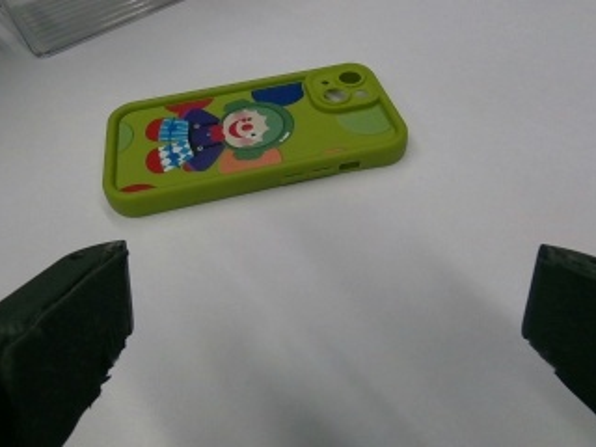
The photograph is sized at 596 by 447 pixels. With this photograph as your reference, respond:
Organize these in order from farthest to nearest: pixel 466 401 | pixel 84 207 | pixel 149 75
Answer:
pixel 149 75 → pixel 84 207 → pixel 466 401

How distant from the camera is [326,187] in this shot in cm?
19.8

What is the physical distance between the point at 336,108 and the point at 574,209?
0.121 meters

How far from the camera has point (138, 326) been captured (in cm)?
15.7

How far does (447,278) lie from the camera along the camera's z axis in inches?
6.51

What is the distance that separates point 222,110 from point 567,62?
0.213 meters

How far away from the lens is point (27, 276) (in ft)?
0.569

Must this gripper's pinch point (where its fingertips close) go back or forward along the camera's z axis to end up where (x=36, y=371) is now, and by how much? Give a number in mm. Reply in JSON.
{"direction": "back", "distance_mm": 54}

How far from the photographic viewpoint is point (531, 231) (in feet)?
0.582

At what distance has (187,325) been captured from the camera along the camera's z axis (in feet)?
0.517

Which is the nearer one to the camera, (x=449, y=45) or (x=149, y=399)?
(x=149, y=399)

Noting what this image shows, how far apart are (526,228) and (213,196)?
0.464ft

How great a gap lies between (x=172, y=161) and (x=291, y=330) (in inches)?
4.01

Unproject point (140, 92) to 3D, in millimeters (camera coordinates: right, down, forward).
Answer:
(-99, -83, 251)

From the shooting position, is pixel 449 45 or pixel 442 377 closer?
pixel 442 377

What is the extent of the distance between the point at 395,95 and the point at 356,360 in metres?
0.159

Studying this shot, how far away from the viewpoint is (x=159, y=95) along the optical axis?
249 mm

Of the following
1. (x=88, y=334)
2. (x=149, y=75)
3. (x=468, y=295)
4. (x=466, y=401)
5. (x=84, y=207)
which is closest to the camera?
(x=88, y=334)

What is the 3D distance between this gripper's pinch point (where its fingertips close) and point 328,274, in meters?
0.058

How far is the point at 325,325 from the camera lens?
0.155 m

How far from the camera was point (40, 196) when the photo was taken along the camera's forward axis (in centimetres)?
20.2

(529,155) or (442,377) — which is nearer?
(442,377)

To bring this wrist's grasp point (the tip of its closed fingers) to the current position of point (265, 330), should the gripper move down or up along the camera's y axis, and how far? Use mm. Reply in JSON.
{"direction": "down", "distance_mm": 35}

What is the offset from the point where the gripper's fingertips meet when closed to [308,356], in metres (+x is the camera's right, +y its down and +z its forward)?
(-0.002, 0.042, 0.036)

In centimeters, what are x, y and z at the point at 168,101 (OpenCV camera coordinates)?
(-7.3, -6.9, 22.5)

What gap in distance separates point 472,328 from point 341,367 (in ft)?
0.168

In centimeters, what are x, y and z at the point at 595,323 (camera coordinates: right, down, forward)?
(5.4, 1.8, 7.4)
